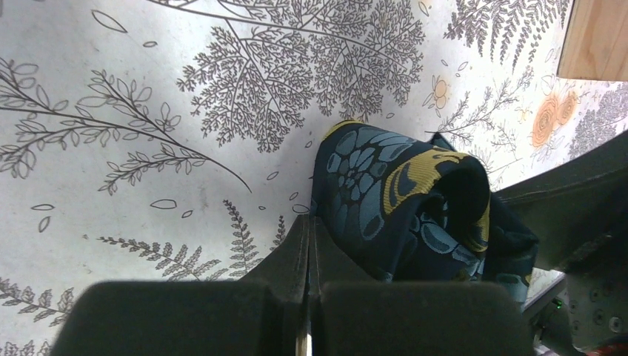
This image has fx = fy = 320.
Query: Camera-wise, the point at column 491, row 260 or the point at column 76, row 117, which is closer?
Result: The point at column 76, row 117.
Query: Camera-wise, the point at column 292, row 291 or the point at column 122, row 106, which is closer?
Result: The point at column 292, row 291.
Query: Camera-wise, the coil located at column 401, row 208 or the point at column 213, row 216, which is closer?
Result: The coil located at column 401, row 208.
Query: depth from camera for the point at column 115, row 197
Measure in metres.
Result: 0.105 metres.
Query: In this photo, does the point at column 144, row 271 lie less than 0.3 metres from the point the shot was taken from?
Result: Yes.
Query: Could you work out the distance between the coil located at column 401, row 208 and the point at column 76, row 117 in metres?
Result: 0.100 metres.
